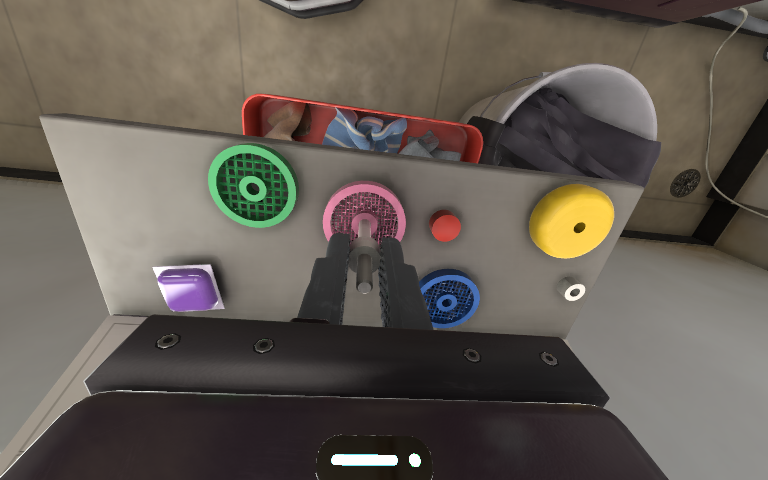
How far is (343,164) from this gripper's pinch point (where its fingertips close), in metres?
0.073

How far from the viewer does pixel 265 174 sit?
0.202 metres

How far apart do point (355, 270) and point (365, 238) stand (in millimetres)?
18

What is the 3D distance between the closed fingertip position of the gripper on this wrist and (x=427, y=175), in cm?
8.3

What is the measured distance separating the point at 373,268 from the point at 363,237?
0.018 metres

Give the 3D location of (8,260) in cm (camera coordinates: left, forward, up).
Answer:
(69.4, 52.5, -3.8)

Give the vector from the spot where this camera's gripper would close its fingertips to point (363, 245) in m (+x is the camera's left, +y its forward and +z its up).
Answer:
(0.000, -0.013, 0.003)

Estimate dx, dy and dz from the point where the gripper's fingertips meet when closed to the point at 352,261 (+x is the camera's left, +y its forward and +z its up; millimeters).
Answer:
(6, -10, -5)

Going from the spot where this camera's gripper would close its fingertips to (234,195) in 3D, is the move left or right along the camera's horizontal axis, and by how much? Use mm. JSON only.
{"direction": "left", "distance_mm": 98}

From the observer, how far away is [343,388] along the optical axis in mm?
59

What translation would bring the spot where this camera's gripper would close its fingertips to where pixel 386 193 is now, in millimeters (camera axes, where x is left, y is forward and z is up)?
(-13, 27, 37)

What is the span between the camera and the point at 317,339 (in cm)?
7.0

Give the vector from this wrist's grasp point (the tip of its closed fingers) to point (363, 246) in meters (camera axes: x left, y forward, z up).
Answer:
(0.000, -0.014, 0.003)

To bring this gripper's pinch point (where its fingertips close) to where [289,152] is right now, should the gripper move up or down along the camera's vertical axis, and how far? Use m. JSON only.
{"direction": "up", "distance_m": 0.067}

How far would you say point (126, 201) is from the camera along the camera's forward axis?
8.04 inches

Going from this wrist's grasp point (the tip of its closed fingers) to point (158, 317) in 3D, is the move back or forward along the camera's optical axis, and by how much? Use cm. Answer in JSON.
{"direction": "back", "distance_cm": 9.4}

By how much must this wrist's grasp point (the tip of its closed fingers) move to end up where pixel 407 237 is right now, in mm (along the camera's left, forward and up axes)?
(-30, 67, 8)

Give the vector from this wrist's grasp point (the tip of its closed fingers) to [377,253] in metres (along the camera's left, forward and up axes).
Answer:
(-0.008, -0.011, -0.001)

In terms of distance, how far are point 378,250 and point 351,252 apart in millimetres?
15

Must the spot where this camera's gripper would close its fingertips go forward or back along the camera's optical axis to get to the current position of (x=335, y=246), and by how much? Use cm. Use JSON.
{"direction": "back", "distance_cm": 2.2}
